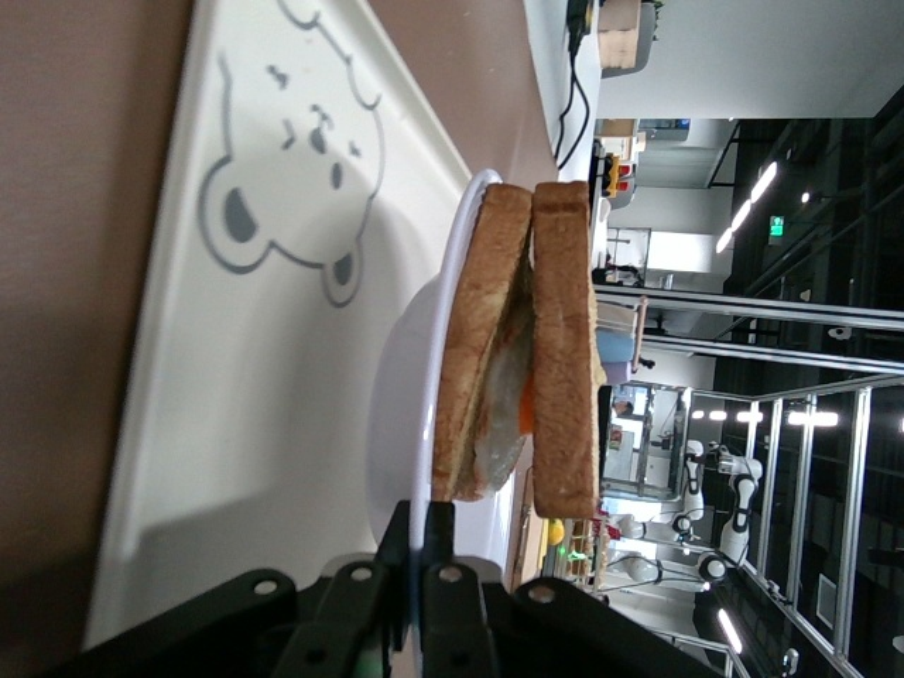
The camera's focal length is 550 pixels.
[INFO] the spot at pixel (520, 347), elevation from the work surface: 8.6 centimeters
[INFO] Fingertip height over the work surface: 6.9 centimeters
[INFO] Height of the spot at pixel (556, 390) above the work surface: 10.2 centimeters
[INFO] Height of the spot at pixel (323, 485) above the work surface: 0.0 centimeters
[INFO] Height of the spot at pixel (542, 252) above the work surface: 9.0 centimeters
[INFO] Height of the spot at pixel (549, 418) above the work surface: 10.2 centimeters
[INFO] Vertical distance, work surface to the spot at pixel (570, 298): 10.2 centimeters
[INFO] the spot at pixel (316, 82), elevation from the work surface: 0.0 centimeters
